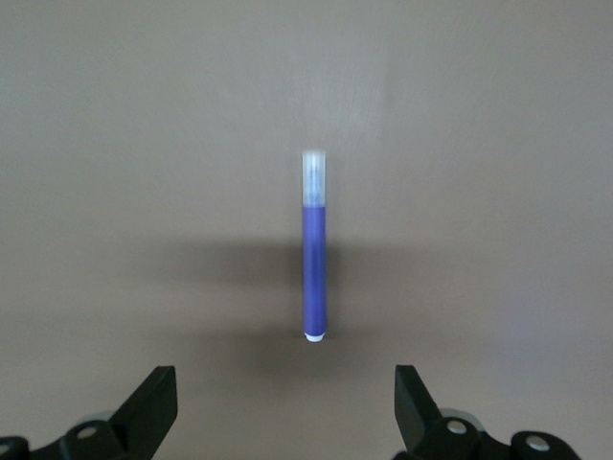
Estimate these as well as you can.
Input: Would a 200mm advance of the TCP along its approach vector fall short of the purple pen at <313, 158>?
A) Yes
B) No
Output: B
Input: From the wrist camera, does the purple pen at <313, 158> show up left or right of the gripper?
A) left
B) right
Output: B
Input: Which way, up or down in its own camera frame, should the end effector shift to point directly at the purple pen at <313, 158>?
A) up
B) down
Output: A
